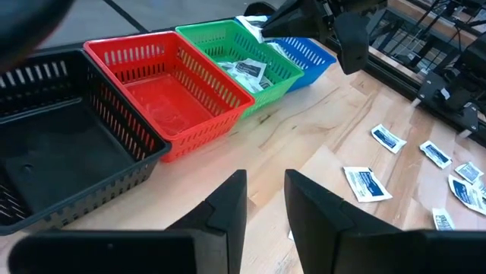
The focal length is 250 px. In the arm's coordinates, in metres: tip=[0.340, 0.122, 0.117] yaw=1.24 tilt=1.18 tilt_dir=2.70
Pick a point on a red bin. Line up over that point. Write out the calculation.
Red bin: pixel (163, 91)
Spot straight below the gripper: below the picture
Error right in the picture: about -0.089 m
Error up in the picture: about 0.203 m
Picture right, in the arm's axes = (cos(yaw), sin(yaw)) = (cos(1.24), sin(1.24)) = (0.325, 0.946)
Picture up, in the arm's axes = (-sin(yaw), cos(yaw)) = (-0.946, 0.325)
Move = error right * picture right + error up * picture up = -0.089 * (0.325, 0.946) + 0.203 * (-0.946, 0.325) = (-0.221, -0.018) m
Target = tip + move = (0.340, 0.122) + (-0.221, -0.018) = (0.119, 0.104) m
Distance to move = sqrt((-0.221)^2 + (-0.018)^2) = 0.222 m
Lined up before the move (within 0.02 m)? 0.222 >= 0.02, so no
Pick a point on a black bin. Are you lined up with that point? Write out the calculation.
Black bin: pixel (45, 137)
Spot straight below the gripper: below the picture
Error right in the picture: about -0.170 m
Error up in the picture: about 0.099 m
Picture right, in the arm's axes = (cos(yaw), sin(yaw)) = (cos(1.24), sin(1.24)) = (0.325, 0.946)
Picture up, in the arm's axes = (-sin(yaw), cos(yaw)) = (-0.946, 0.325)
Move = error right * picture right + error up * picture up = -0.170 * (0.325, 0.946) + 0.099 * (-0.946, 0.325) = (-0.149, -0.129) m
Target = tip + move = (0.340, 0.122) + (-0.149, -0.129) = (0.191, -0.007) m
Distance to move = sqrt((-0.149)^2 + (-0.129)^2) = 0.197 m
Lined up (within 0.02 m)? 0.197 >= 0.02, so no
